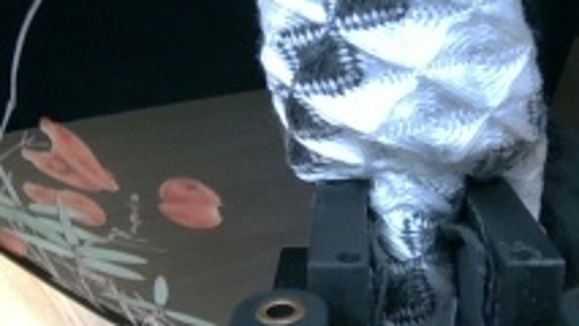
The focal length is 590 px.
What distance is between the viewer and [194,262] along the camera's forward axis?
17.0 cm

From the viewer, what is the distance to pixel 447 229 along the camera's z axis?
3.34 inches

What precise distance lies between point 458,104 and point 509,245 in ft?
0.07

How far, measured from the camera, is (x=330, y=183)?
0.09 metres

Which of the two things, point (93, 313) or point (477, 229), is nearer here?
point (477, 229)

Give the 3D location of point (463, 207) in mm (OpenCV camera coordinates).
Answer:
(26, 7, 86)

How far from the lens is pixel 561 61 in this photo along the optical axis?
0.08 metres

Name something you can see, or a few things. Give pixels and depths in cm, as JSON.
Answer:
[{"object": "cloth", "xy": [395, 20], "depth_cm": 7.4}]

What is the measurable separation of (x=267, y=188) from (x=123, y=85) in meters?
0.04

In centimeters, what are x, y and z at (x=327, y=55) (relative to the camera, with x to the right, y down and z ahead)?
(0.5, -1.4, 7.8)

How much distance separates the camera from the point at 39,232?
0.19 m

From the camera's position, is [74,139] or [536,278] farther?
[74,139]

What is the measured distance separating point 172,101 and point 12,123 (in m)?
0.05

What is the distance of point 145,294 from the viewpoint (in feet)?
0.63

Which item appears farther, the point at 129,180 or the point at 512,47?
the point at 129,180

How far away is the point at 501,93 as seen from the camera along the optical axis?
7.7 cm

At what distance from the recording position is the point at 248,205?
14.2cm

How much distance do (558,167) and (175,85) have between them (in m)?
0.08
